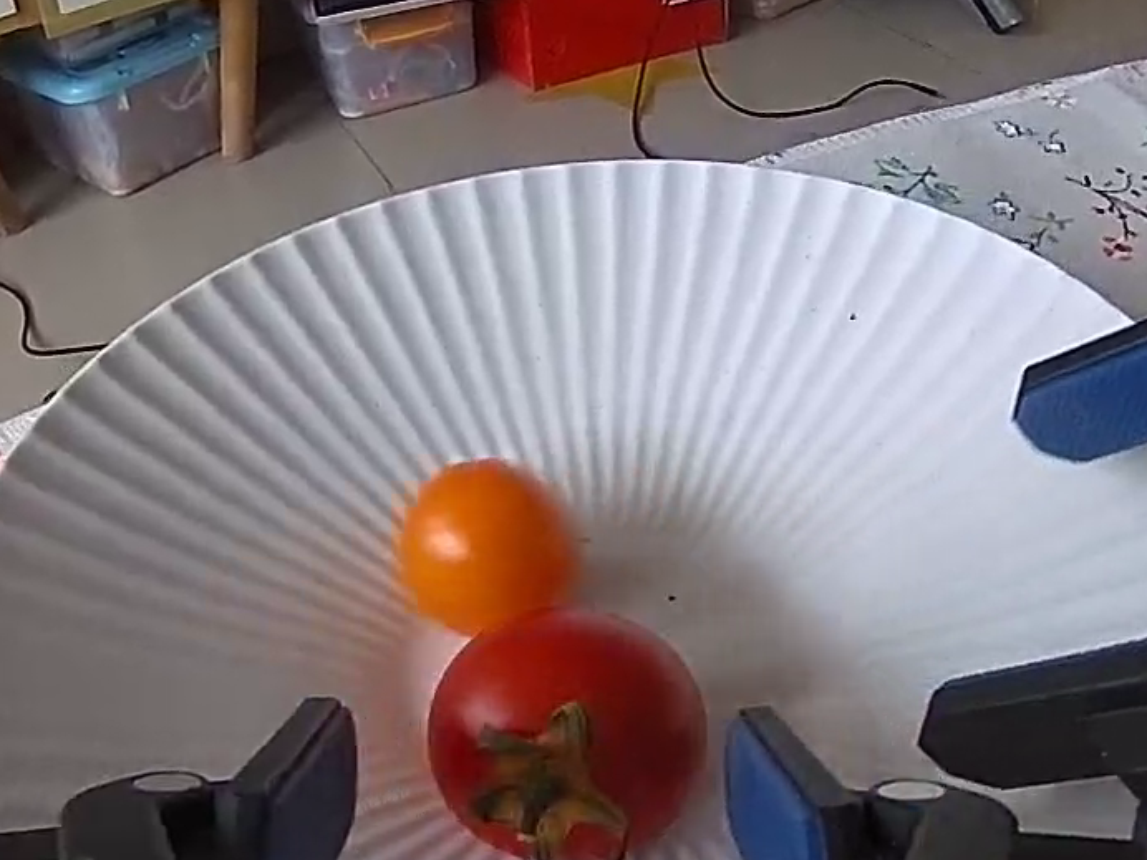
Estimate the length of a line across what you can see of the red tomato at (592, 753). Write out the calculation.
Real size ≈ 3.6 cm
Edge pixels: (453, 661), (678, 811)
Size in pixels = sqrt((678 - 453)^2 + (811 - 661)^2) = 270 px
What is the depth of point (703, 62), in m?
1.15
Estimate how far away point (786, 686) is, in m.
0.19
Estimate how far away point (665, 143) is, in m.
1.03
